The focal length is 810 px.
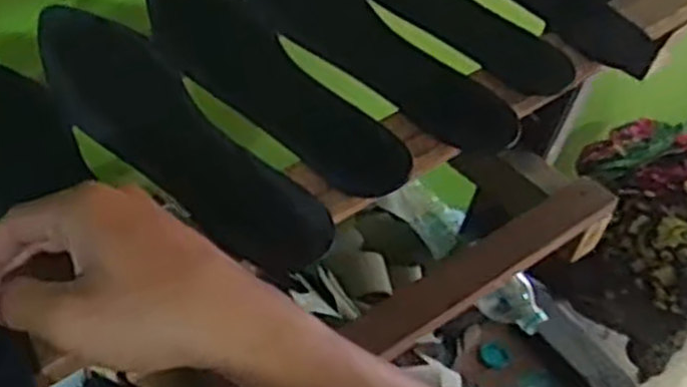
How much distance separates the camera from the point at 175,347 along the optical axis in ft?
1.004

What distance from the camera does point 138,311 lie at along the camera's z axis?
304 mm

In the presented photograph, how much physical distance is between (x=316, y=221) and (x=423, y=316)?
418 millimetres

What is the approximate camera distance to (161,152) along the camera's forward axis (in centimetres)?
46.1

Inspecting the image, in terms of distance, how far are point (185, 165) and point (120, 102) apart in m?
0.065

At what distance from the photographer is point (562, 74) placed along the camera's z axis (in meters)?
0.561

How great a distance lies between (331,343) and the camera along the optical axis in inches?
12.97

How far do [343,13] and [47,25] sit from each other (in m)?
0.208

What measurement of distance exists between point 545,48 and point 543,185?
257mm

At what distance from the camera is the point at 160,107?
48.3cm

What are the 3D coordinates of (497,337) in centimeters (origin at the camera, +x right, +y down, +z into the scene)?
(17.1, 16.3, 96.3)

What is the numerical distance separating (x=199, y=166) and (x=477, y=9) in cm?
25.9

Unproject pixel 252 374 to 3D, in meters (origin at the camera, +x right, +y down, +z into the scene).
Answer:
(-0.036, 0.070, 0.312)

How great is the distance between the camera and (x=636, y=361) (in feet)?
5.060

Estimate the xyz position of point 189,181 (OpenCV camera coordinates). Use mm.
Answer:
(-88, -7, 450)

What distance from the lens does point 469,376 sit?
925 mm

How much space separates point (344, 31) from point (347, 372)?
30.3cm

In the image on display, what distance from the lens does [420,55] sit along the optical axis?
0.553m
